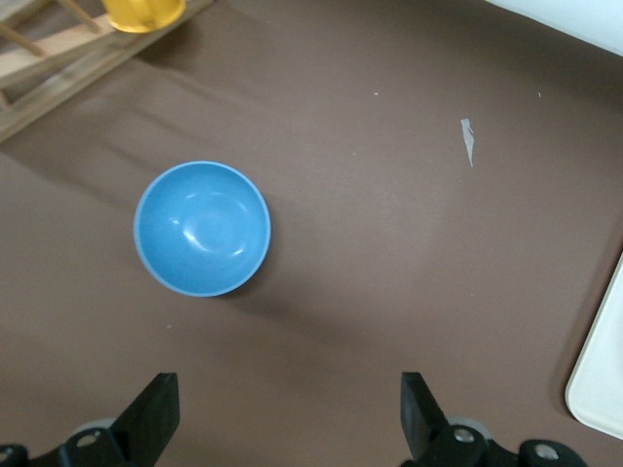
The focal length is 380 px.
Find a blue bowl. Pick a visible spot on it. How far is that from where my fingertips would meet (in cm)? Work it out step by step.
Where the fingertips would meet: at (291, 380), depth ≈ 16.4 cm
Blue bowl: at (201, 219), depth ≈ 41.2 cm
Forward = object depth - fingertip depth = 41.2 - 16.4 = 24.8 cm
Right of the fingertips ≈ -11.3 cm
Down from the fingertips ≈ -8.2 cm
Total distance = √(forward² + right² + down²) = √(24.8² + (-11.3)² + (-8.2)²) = 28.5 cm
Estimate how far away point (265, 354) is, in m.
0.429
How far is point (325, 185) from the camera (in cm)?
42.6
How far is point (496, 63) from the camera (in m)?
0.424
